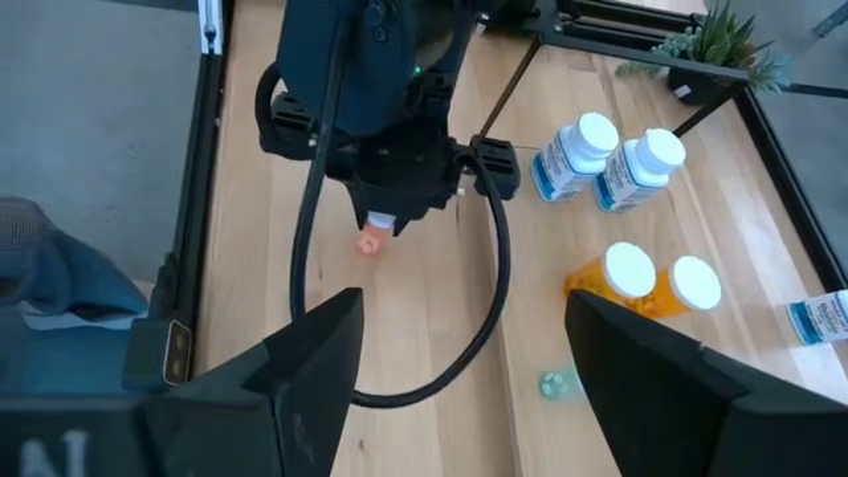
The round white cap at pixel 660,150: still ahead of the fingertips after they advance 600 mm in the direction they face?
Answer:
No
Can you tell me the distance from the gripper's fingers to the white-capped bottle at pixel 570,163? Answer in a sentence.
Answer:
From the end effector fingertips to the white-capped bottle at pixel 570,163 it is 307 mm.
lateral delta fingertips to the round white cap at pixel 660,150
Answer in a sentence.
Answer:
In the left-right direction, the round white cap at pixel 660,150 is displaced from the claw by 199 mm right.
